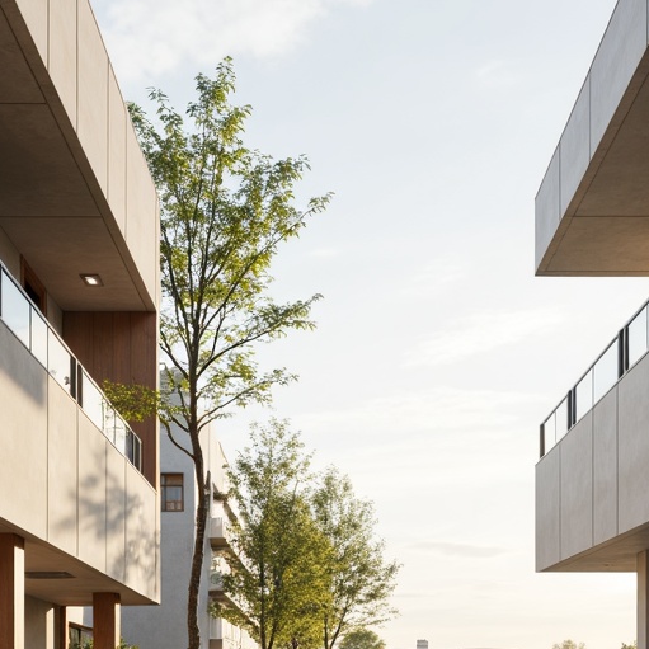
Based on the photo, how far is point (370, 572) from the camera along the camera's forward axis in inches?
2269

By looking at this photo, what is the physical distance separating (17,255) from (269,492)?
25872 mm

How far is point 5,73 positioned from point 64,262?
27.7 ft

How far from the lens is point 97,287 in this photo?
2601 cm

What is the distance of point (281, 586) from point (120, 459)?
23.7 metres

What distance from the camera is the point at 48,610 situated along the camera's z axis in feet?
112

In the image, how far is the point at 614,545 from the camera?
2143 centimetres

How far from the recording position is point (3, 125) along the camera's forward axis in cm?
1771

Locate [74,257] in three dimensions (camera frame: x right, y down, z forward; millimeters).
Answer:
(-4729, -1256, 23938)

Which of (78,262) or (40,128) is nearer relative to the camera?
(40,128)

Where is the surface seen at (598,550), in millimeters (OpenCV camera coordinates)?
(4922, 4053, 22380)

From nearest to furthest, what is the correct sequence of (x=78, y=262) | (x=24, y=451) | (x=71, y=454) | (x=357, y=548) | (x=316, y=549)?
(x=24, y=451) → (x=71, y=454) → (x=78, y=262) → (x=316, y=549) → (x=357, y=548)

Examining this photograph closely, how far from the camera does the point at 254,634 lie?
1963 inches

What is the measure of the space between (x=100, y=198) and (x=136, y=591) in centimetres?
1027

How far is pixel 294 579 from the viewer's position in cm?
4705

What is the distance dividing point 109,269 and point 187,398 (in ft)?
35.8

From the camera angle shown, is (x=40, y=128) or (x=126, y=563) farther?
(x=126, y=563)

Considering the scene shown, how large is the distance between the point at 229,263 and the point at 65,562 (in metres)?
10.2

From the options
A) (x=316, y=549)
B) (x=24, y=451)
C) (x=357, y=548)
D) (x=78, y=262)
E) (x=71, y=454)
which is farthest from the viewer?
(x=357, y=548)

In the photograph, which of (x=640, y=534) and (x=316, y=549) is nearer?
(x=640, y=534)

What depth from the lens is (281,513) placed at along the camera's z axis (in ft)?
155

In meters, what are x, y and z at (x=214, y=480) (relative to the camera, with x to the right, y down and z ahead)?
(-5.71, 8.08, 64.55)

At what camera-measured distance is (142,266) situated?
82.9ft
